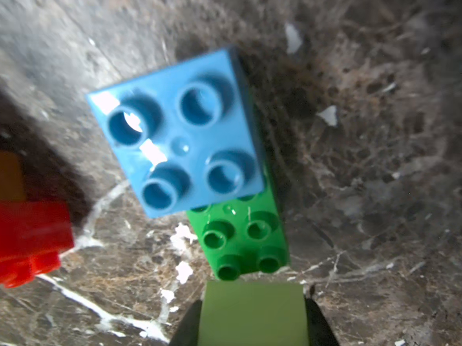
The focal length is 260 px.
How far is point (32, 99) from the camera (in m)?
0.095
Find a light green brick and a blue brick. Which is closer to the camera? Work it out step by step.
Light green brick: at (252, 314), depth ~ 8.1 cm
Blue brick: at (181, 133), depth ~ 5.8 cm
Comparison: 5.8 < 8.1
Answer: blue brick
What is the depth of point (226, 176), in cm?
6.3
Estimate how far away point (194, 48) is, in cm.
8.7
